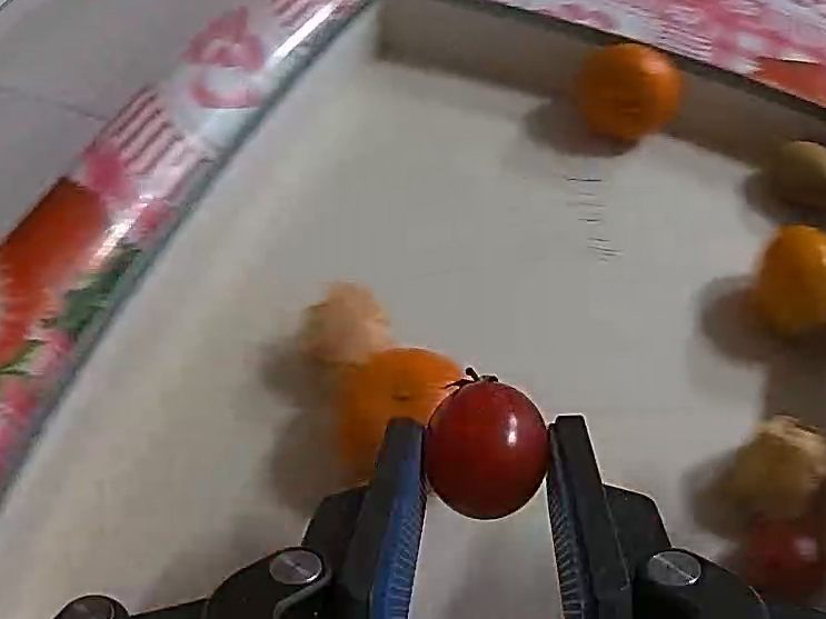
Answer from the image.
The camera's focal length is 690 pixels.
Ignoring perspective, the bigger of the small red tomato located at 483,436 and the large orange located at 625,90 is the large orange.
The side of the image the small red tomato located at 483,436 must move toward to reach the kiwi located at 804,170 is the right.
the small red tomato located at 483,436 is the destination; in depth from the camera, the kiwi goes closer
toward the large orange located at 625,90, the camera-relative depth direction for the small red tomato located at 483,436: farther
The large orange located at 625,90, as compared with the small red tomato located at 483,436, is found further to the right in the image.
Looking at the image, the kiwi is positioned relative to the small red tomato located at 483,436 in this vertical direction: up.
Along the image's vertical axis, the large orange located at 625,90 is displaced from the small red tomato located at 483,436 in this direction: up.
